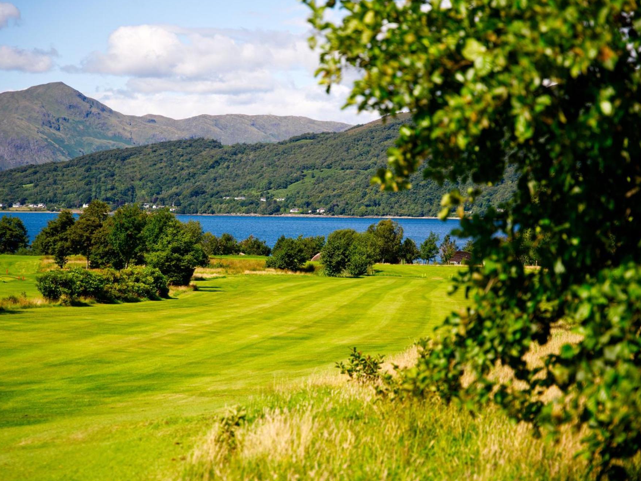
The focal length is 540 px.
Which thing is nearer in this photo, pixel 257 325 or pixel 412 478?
pixel 412 478

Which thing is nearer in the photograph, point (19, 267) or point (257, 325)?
point (257, 325)

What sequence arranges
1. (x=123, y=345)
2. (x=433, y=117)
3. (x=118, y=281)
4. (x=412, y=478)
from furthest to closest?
1. (x=118, y=281)
2. (x=123, y=345)
3. (x=412, y=478)
4. (x=433, y=117)

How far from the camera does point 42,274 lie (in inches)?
1543

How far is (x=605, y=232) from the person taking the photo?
4921mm

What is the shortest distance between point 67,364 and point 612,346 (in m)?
20.4

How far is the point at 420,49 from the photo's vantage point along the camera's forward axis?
462cm

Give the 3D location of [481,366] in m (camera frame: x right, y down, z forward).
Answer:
(1.43, 1.12, 4.82)

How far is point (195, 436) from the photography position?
926 centimetres

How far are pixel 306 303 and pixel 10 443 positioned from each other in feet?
118

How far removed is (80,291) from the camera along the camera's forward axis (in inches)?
1562

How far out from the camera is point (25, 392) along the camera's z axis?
15.9 metres

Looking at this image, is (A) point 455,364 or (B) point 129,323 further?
(B) point 129,323

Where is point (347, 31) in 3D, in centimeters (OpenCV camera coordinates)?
(24, -188, 489)

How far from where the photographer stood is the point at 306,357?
73.9ft

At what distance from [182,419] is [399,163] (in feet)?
25.9

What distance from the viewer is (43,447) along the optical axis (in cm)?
954

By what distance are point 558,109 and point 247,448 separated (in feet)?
20.1

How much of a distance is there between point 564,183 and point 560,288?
0.90 meters

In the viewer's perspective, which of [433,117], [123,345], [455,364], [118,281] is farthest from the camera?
[118,281]

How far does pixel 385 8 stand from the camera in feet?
15.9

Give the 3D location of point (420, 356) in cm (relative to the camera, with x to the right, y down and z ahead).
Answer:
(197, 228, 1067)

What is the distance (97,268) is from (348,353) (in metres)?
59.1
